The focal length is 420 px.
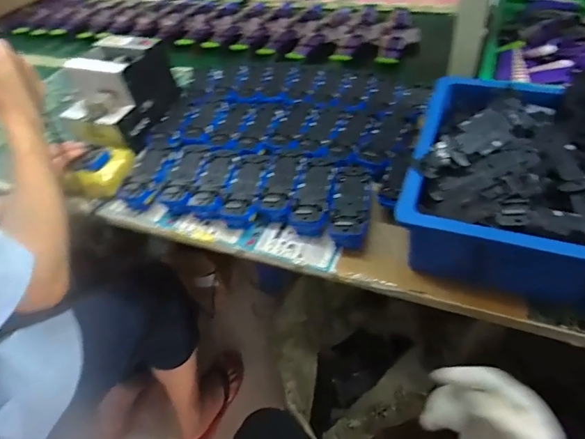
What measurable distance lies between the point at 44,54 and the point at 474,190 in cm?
121.8

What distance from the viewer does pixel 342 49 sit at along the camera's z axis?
3.051ft

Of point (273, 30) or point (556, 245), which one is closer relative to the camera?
point (556, 245)

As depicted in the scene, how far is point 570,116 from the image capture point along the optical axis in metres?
0.576

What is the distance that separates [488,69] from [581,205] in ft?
1.145

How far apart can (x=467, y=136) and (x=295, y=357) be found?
0.511 meters

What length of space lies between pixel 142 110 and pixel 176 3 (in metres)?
0.661

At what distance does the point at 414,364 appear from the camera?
70.6 centimetres

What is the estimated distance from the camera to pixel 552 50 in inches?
27.34

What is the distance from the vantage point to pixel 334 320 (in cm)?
78.5

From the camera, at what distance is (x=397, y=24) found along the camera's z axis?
100.0 centimetres

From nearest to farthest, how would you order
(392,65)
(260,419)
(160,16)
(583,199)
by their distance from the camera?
(583,199), (260,419), (392,65), (160,16)

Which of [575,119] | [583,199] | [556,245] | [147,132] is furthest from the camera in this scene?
[147,132]

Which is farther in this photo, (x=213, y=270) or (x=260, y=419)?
(x=213, y=270)

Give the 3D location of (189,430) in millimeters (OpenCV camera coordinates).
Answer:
(-257, 530, 1077)

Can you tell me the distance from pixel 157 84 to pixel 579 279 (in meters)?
0.735

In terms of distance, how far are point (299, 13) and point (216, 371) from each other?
100.4 cm

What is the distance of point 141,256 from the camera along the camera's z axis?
93.9 cm

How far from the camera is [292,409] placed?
788mm

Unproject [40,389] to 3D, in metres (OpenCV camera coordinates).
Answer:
(-0.363, 0.244, 0.626)

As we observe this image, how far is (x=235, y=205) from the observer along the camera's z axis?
2.029 feet

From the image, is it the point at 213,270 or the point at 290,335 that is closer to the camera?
the point at 290,335

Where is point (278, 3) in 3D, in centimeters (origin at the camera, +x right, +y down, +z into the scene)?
(-3.7, -59.9, 117.9)
